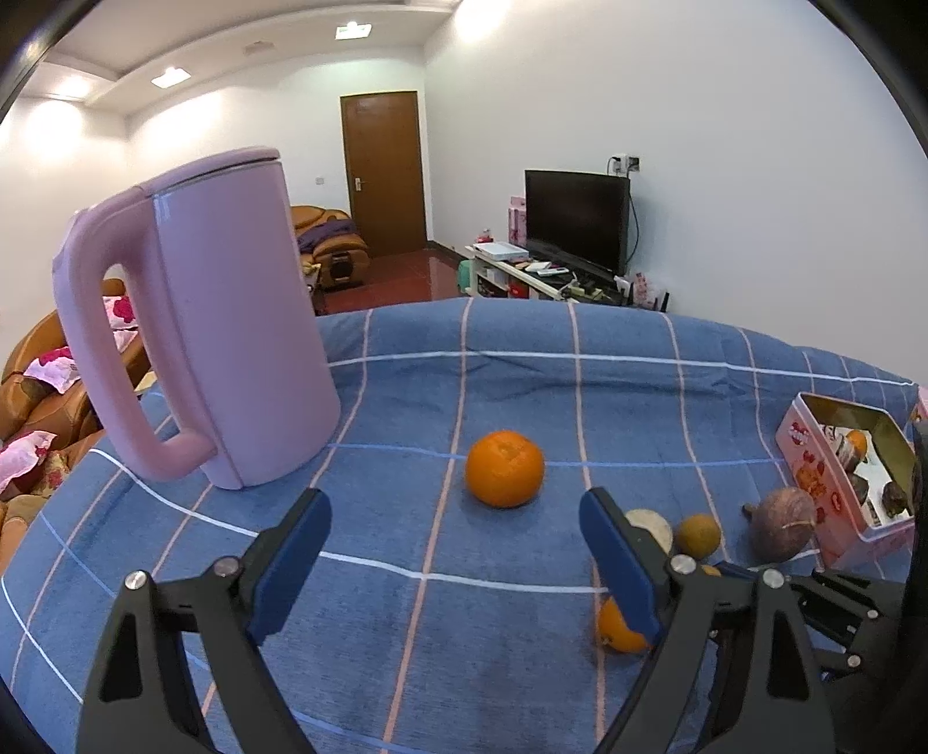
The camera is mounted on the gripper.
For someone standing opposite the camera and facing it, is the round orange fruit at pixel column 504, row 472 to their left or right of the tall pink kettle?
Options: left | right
left
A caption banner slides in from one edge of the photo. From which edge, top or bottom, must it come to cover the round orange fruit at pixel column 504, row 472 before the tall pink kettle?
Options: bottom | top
bottom
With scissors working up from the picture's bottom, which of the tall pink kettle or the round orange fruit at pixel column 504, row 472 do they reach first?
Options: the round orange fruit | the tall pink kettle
the round orange fruit
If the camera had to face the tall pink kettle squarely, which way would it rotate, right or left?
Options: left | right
left
